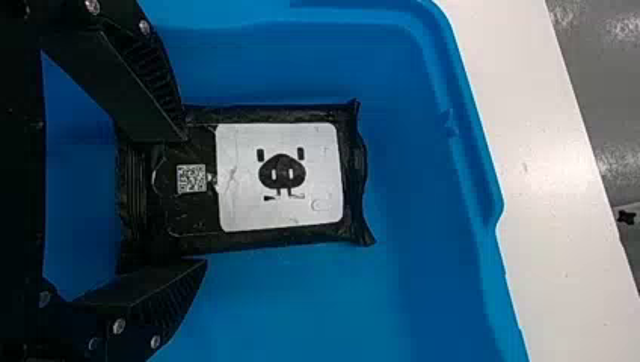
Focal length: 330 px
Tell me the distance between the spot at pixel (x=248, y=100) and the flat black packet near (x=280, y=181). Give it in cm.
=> Just about 5.2 cm.
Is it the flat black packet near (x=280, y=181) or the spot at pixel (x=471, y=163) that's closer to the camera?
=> The spot at pixel (x=471, y=163) is closer to the camera.
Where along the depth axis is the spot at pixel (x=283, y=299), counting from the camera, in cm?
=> Around 19.6 cm.
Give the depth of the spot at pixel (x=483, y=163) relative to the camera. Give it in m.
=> 0.158 m, roughly.
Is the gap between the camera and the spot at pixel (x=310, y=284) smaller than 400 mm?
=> yep
